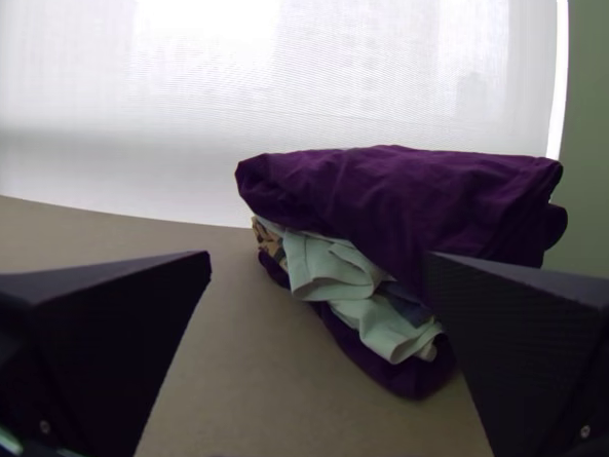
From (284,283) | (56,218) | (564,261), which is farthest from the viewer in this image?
(564,261)

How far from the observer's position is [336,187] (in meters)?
0.308

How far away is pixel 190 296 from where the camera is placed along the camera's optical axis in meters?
0.097

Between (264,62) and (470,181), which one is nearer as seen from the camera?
(470,181)

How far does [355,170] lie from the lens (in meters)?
0.308

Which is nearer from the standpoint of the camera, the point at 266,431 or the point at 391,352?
the point at 266,431

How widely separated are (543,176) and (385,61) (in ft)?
1.449

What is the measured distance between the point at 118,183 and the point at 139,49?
265 millimetres

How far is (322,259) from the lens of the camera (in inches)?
12.52

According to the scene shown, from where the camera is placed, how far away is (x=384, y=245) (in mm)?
269

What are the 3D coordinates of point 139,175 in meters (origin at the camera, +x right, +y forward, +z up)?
(-0.324, 0.631, 0.094)

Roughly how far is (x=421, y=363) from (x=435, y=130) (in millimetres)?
484

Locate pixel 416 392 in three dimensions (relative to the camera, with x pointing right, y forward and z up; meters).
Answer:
(0.083, 0.241, -0.129)

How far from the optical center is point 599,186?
0.644 meters

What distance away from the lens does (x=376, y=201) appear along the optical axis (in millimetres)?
274

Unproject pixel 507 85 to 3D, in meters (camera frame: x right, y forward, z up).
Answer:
(0.411, 0.582, 0.274)

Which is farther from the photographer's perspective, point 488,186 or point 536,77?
point 536,77

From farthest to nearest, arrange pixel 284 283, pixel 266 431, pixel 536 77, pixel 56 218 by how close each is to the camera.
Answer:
pixel 536 77 → pixel 56 218 → pixel 284 283 → pixel 266 431

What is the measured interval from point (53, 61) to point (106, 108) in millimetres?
182

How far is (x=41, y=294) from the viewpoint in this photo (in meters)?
0.047

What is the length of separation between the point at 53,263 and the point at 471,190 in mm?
474

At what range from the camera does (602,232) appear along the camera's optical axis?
69.1cm

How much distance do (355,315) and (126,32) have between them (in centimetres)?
62.5
